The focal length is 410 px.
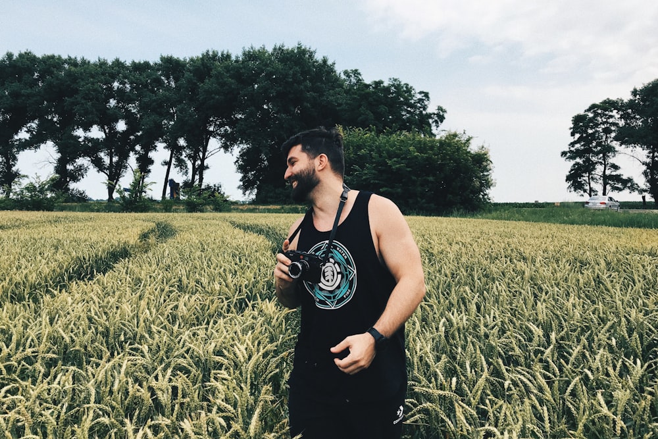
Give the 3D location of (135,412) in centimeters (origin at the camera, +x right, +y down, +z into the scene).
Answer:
(-90, 90, 192)

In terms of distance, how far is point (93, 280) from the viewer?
13.8ft

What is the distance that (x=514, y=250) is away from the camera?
19.8 feet

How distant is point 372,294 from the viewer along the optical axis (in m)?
1.81

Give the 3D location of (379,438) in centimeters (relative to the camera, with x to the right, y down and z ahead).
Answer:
(21, 91, 171)

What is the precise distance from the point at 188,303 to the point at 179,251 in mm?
2969

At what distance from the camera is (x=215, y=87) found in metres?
36.3

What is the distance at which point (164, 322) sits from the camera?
287 centimetres

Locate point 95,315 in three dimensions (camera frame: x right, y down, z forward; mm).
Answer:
(-1732, 713, 3055)

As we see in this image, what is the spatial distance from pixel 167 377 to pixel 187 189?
27319mm

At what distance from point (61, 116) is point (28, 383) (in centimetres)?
4824

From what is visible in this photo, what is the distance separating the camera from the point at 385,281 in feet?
6.07

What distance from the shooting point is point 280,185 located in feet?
132

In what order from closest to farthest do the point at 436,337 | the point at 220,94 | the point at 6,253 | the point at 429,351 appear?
the point at 429,351 < the point at 436,337 < the point at 6,253 < the point at 220,94

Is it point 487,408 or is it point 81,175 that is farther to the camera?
point 81,175

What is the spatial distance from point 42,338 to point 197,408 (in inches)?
51.5

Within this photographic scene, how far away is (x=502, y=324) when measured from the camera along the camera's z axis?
299cm

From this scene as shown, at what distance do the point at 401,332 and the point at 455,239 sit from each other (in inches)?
224

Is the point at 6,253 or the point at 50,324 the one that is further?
the point at 6,253

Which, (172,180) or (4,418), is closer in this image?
(4,418)

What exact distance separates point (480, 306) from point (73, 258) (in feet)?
16.5

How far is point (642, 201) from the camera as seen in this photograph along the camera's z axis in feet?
172

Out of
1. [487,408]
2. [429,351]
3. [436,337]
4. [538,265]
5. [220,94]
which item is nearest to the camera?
[487,408]
